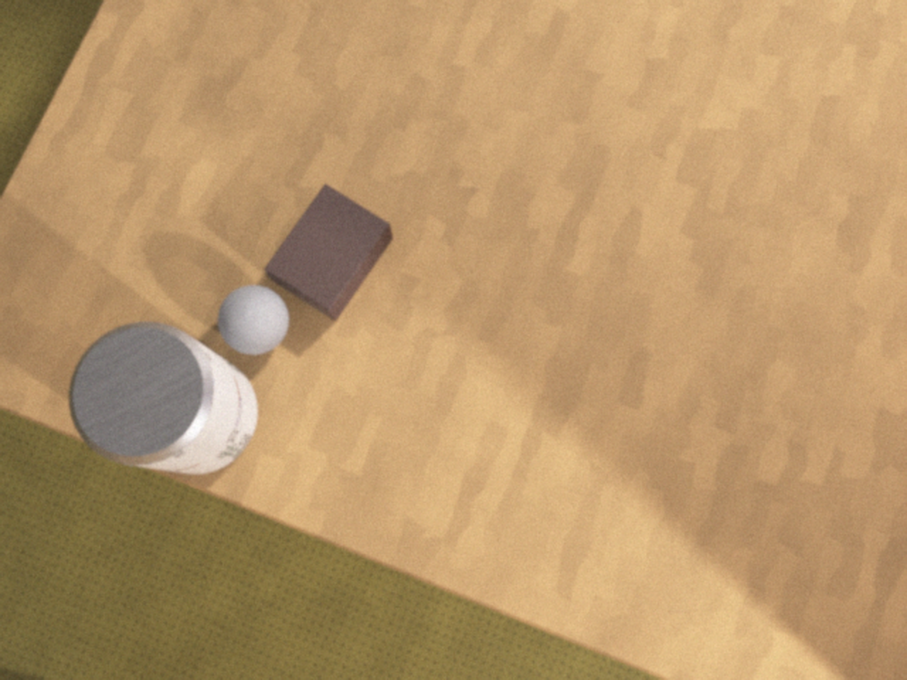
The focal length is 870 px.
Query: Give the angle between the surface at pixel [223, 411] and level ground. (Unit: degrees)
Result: 90°
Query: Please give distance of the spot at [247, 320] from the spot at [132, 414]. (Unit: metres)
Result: 0.101 m
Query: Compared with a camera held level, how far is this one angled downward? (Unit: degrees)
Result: 79°
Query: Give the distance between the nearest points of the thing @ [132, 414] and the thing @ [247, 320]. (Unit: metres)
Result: 0.008 m
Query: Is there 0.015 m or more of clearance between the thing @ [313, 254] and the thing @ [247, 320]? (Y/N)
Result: N
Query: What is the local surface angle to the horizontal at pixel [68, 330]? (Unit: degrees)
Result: 0°
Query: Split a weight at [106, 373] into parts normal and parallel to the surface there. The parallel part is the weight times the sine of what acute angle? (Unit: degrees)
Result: 0°
